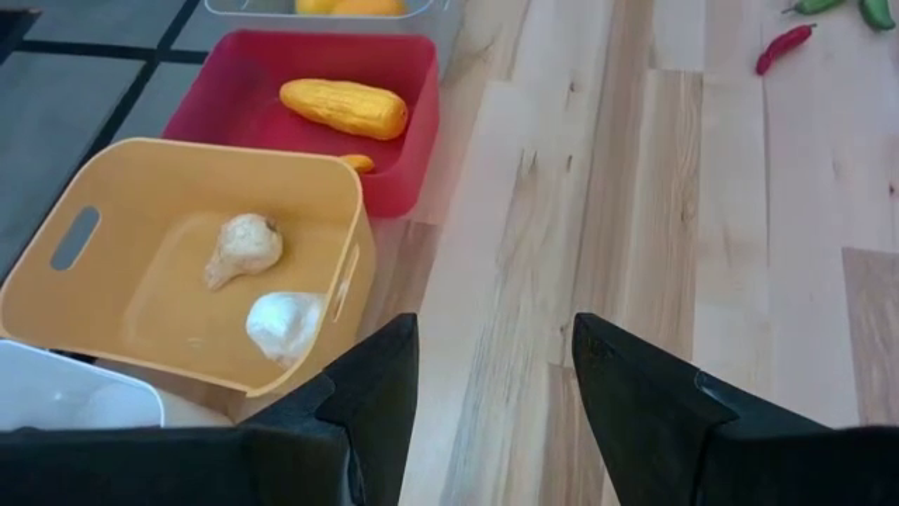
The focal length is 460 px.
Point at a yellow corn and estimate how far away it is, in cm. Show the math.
Location: (344, 107)
Edge pixels: (337, 130), (348, 82)
Apparent size = √((348 − 337)² + (130 − 82)²) = 49 px
Actual size ≈ 3.8 cm
Depth = focal length × actual size / apparent size = 460 × 3.8 / 49 = 35.7 cm
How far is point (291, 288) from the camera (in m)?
0.329
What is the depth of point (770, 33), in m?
0.378
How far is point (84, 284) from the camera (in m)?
0.305
